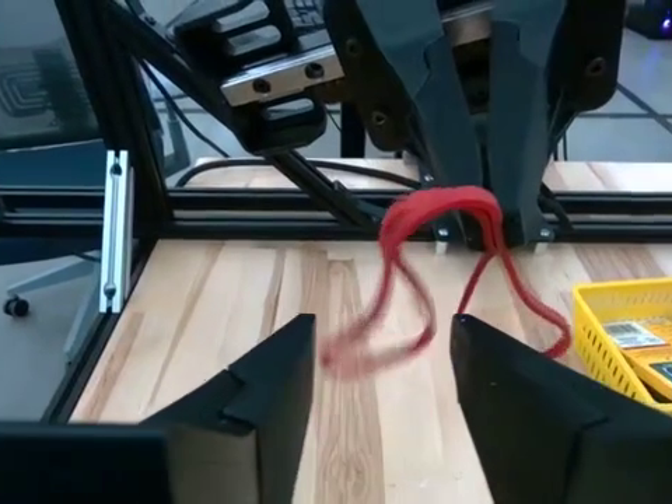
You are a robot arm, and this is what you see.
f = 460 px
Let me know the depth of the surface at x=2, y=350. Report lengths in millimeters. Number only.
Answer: 1405
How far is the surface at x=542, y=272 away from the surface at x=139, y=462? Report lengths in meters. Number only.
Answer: 0.479
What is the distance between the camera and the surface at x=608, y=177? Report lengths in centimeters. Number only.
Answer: 59.3
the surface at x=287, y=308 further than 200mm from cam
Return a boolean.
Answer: true
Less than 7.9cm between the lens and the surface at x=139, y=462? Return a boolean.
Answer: true
